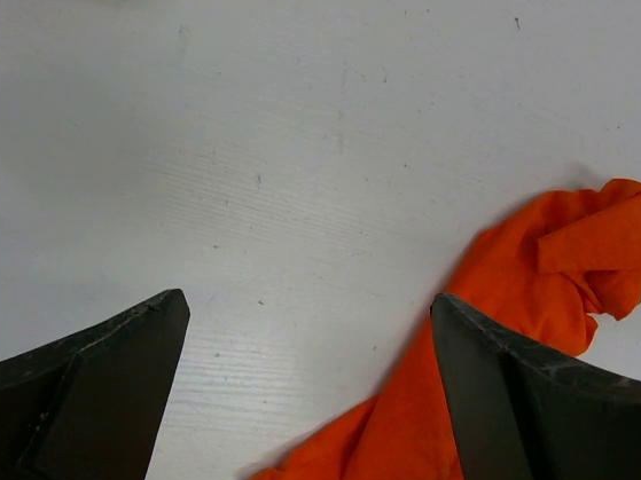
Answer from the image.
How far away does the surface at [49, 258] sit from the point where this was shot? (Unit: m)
0.250

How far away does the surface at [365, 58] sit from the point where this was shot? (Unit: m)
0.321

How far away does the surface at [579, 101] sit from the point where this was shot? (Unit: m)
0.405

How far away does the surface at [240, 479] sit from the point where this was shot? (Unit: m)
0.295

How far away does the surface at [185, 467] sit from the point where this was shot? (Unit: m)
0.281

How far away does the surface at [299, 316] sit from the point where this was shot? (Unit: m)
0.308

